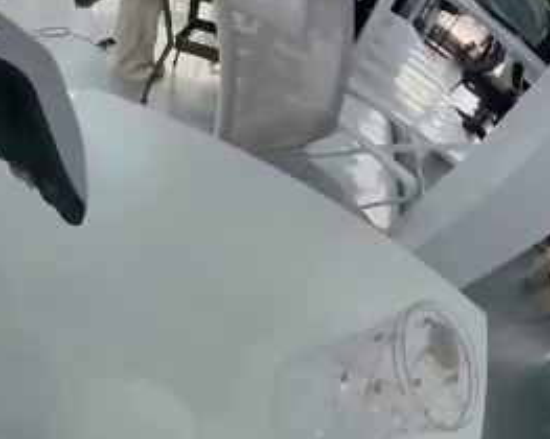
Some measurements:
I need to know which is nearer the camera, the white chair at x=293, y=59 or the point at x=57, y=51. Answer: the white chair at x=293, y=59
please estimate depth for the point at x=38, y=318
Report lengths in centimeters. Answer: 17.7cm
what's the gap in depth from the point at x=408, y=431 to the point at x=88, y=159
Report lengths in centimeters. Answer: 8.1cm
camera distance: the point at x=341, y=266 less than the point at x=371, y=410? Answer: no
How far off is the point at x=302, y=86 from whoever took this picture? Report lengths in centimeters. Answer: 75.4cm
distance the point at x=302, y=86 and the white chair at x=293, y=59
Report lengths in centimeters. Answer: 7.2cm
